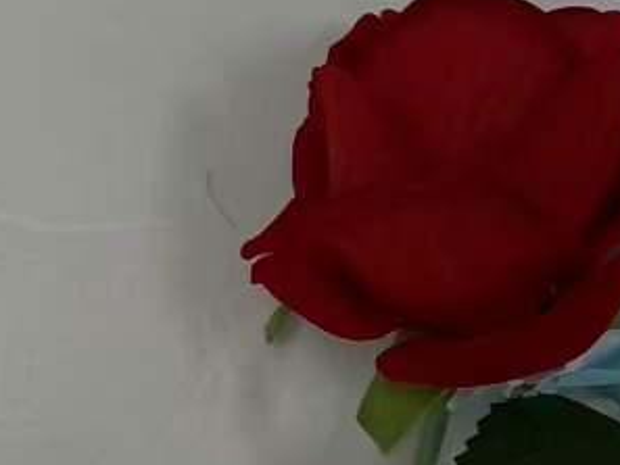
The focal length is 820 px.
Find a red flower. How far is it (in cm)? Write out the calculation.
Position in the image: (499, 188)
Endpoints: (409, 382), (560, 8)
Size in the image = sqrt((560 - 409)^2 + (382 - 8)^2) = 403 px
Physical size: about 7.1 cm
Depth = focal length * physical size / size in the image = 820 * 7.1 / 403 = 14.4 cm
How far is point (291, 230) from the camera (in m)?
0.183
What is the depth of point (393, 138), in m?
0.153
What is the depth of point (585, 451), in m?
0.172
